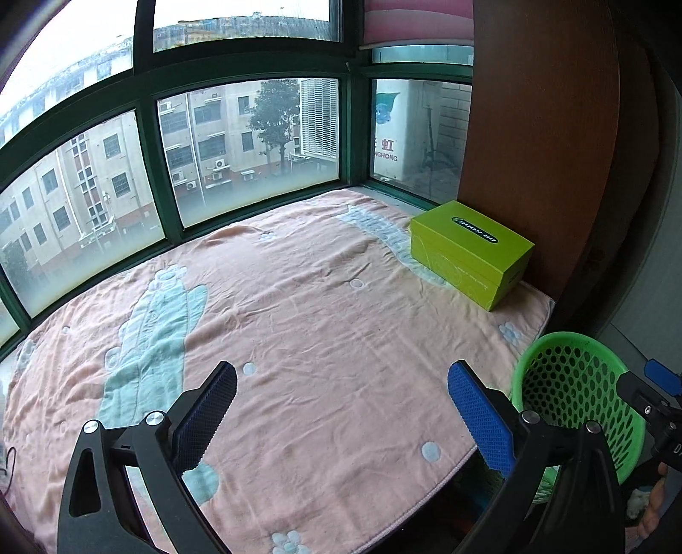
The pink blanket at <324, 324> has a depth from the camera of 392 mm.
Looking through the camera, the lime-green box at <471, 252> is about 381 mm away.
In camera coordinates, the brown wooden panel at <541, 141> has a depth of 303 mm.
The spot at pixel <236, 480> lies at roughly 214 mm from the camera.
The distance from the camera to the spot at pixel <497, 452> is 60 mm.
